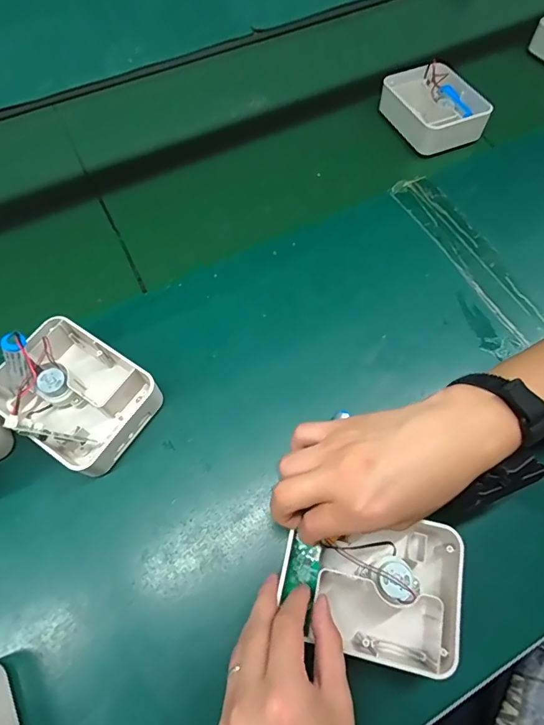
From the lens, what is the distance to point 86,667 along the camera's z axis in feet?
1.057

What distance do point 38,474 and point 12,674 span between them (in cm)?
14.7

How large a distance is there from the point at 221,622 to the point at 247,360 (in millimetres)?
226

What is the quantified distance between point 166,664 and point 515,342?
425 mm

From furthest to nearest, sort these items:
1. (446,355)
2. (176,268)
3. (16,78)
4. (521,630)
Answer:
(16,78), (176,268), (446,355), (521,630)

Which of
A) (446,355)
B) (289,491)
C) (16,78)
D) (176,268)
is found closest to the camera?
(289,491)

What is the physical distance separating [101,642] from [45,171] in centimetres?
56.0

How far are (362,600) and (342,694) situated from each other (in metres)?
0.087

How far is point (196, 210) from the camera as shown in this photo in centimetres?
53.1

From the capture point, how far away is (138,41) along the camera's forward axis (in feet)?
2.188

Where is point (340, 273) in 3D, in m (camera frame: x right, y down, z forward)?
(0.074, -0.097, 0.462)

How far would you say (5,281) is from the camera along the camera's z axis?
49.4 cm

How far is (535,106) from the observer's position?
0.709 metres

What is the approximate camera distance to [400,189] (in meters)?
0.518

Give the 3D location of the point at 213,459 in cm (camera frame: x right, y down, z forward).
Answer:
(-5.3, 8.8, 38.3)

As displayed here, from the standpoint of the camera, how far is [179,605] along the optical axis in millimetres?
337

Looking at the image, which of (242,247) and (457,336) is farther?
(242,247)

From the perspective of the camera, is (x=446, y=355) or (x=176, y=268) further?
(x=176, y=268)

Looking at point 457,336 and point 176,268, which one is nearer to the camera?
point 457,336

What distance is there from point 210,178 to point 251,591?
0.482 m

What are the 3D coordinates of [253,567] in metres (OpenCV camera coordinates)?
(-0.016, 0.171, 0.351)

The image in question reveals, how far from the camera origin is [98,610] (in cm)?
33.4

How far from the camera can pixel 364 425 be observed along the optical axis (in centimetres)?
29.4
